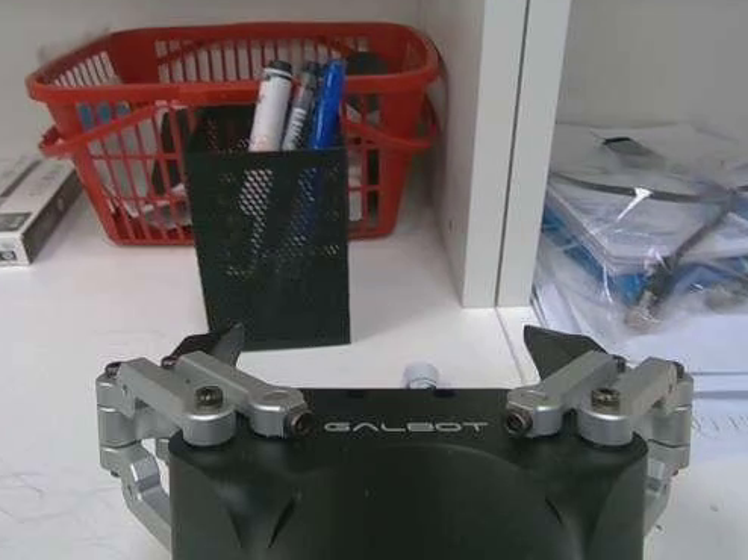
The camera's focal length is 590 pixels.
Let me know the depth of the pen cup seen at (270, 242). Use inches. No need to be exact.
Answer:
Its depth is about 11 inches.
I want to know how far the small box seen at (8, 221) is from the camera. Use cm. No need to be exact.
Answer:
Looks like 39 centimetres.
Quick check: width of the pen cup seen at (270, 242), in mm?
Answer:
Roughly 70 millimetres.
